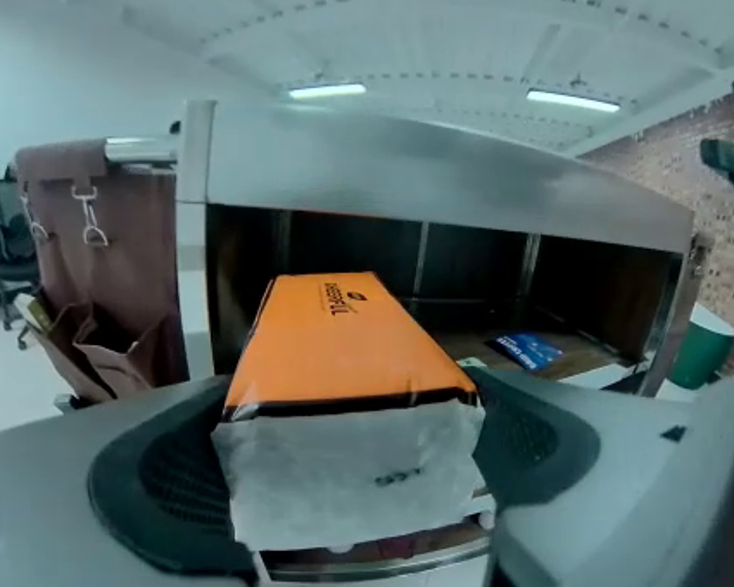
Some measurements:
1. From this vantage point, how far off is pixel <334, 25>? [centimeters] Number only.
168.9
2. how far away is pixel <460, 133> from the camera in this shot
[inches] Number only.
7.2
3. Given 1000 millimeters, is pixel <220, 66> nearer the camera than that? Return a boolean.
false
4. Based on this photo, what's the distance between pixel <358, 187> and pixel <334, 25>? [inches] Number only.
115.0
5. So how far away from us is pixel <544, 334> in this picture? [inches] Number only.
21.4
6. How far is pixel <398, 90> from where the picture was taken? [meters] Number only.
3.530
